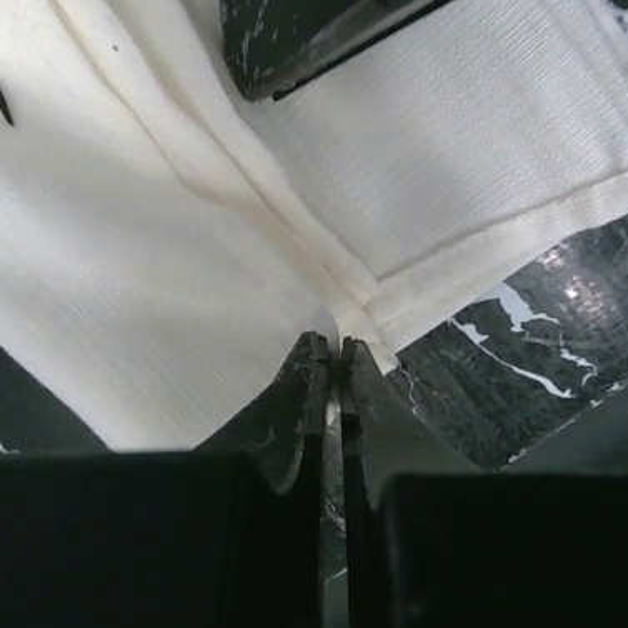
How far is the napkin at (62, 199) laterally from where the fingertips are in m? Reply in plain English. 0.069 m to the left, more or less.
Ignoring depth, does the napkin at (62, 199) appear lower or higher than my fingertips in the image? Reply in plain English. In the image, the napkin at (62, 199) appears higher than the fingertips.
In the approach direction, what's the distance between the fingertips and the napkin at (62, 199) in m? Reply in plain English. About 0.034 m.
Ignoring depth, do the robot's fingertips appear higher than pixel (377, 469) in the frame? Yes.
